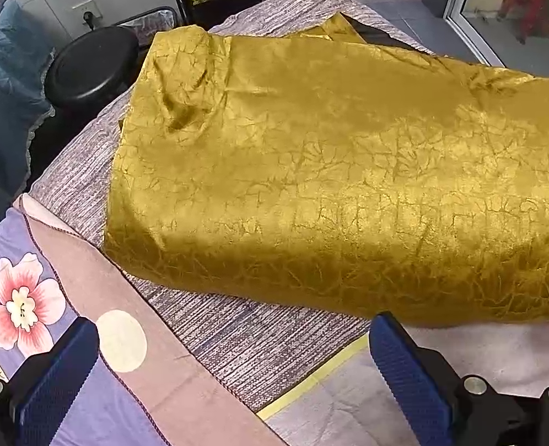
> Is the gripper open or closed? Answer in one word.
Open
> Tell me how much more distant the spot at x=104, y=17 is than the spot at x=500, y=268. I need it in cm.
Approx. 76.0cm.
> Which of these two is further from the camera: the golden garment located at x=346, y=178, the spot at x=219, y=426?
The spot at x=219, y=426.
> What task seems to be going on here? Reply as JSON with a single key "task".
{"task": "folding or spreading out a piece of fabric"}
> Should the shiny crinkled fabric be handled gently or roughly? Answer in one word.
Gently
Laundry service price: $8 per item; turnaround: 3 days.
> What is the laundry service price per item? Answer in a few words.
$8 per item
